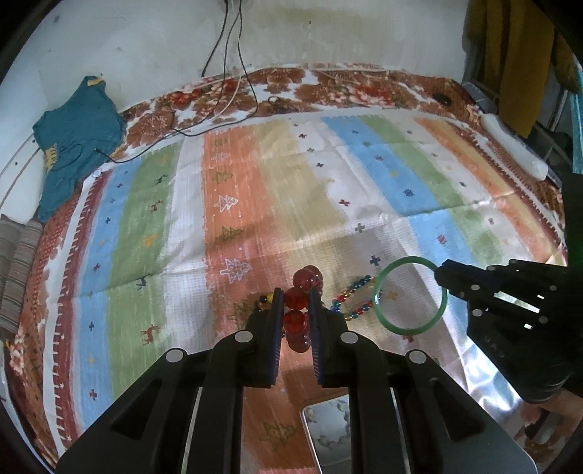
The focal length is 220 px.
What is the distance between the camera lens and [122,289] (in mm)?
264

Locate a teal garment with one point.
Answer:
(77, 146)

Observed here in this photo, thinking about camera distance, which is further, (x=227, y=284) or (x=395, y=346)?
(x=227, y=284)

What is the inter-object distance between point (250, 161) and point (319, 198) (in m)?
0.172

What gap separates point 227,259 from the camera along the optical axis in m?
0.303

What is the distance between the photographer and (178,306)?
0.842 feet

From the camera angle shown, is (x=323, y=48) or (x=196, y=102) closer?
(x=196, y=102)

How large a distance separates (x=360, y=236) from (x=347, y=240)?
0.071 ft

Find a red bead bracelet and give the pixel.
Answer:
(297,309)

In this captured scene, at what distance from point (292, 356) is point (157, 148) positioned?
0.583 m

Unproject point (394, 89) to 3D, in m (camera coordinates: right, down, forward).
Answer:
(0.389, -0.595, 0.675)

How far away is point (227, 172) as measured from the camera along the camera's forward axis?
40.9cm

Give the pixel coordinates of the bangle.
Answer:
(383,310)

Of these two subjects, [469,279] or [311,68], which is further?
[311,68]

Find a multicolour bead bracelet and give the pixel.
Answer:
(355, 299)

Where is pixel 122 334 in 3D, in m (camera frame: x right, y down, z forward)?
(-0.247, 0.133, 0.227)

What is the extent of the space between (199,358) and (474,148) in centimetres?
88.9

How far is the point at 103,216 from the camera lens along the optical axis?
0.353 metres

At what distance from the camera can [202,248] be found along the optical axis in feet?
1.023

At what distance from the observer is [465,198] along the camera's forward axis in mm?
386

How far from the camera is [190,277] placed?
0.282 metres
